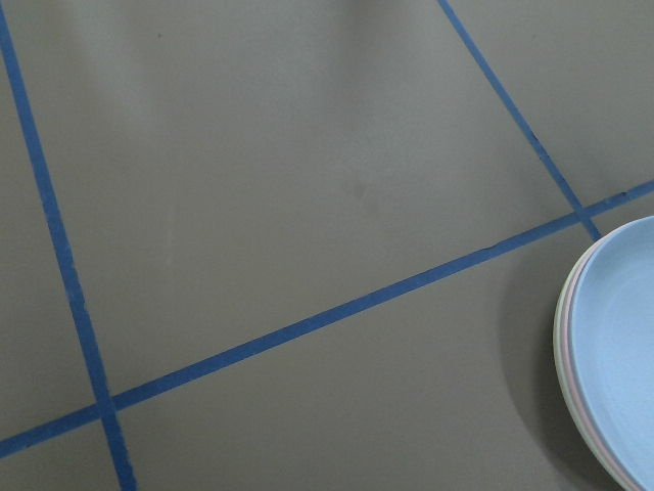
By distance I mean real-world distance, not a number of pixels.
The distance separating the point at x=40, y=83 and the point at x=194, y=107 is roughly 4.8 inches.
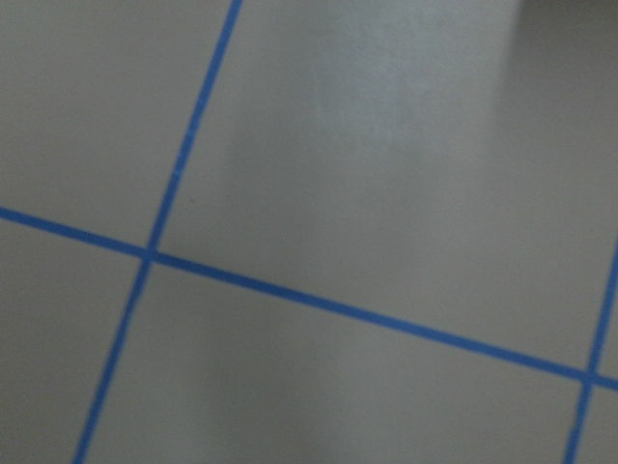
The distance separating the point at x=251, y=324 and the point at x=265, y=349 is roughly 1.0 inches.
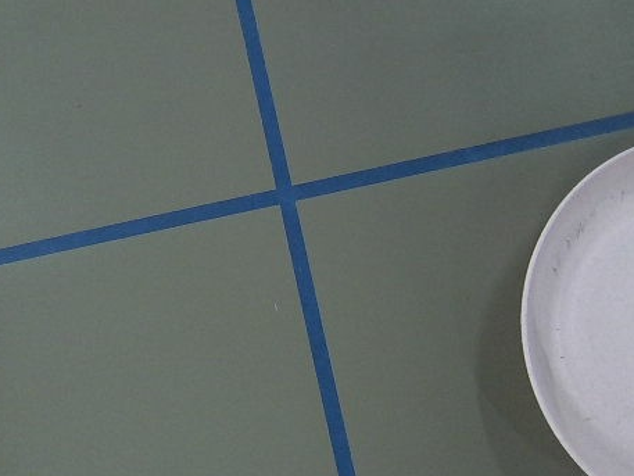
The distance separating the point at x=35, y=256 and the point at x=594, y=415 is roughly 13.8 inches.
